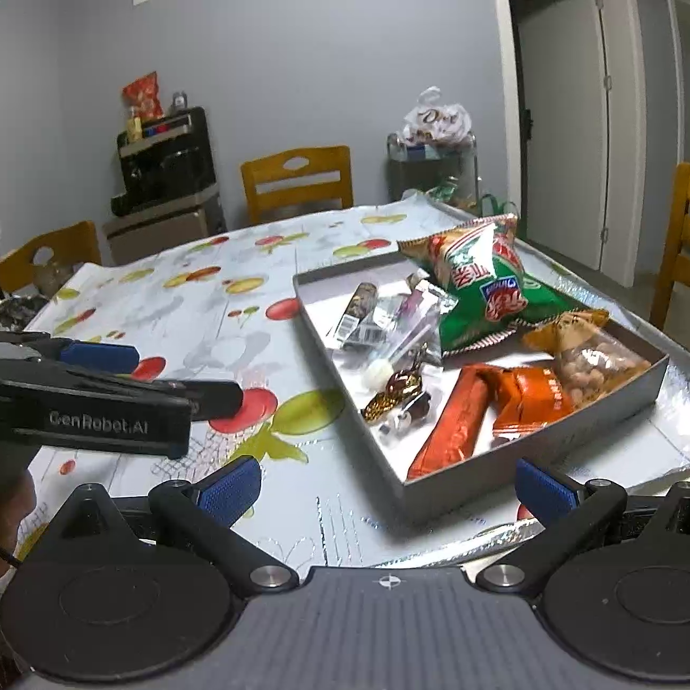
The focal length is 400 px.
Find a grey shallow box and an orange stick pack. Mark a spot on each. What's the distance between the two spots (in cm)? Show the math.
Grey shallow box: at (506, 455), depth ≈ 18.2 cm
Orange stick pack: at (449, 430), depth ≈ 22.2 cm
Offset across the image ≈ 2.3 cm
Depth offset = 22.2 - 18.2 = 4.0 cm
Straight-line distance = sqrt(offset across the image^2 + depth offset^2) = sqrt(2.3^2 + 4.0^2) = 4.6 cm
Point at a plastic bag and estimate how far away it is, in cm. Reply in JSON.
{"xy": [437, 122], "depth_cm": 127.0}
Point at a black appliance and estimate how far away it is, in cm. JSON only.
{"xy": [167, 154], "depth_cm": 120.7}
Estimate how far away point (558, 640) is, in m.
0.04
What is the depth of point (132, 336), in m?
0.42
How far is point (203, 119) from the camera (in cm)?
123.0
